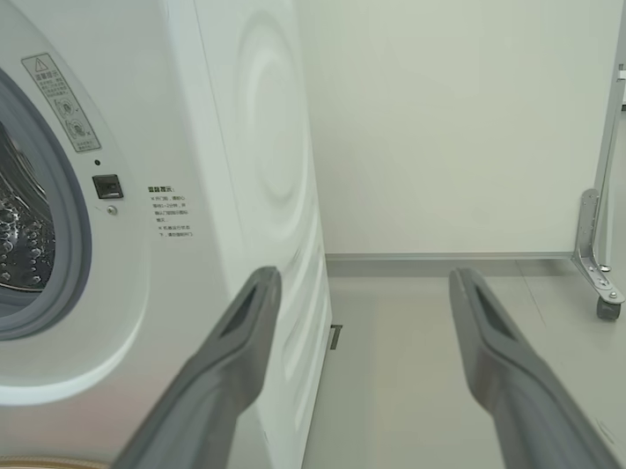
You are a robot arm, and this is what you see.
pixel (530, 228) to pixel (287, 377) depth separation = 39.5 cm
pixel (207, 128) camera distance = 37.0 cm
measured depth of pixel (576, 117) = 85.2 cm
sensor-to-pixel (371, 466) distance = 61.4 cm
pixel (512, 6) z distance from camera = 80.7 cm
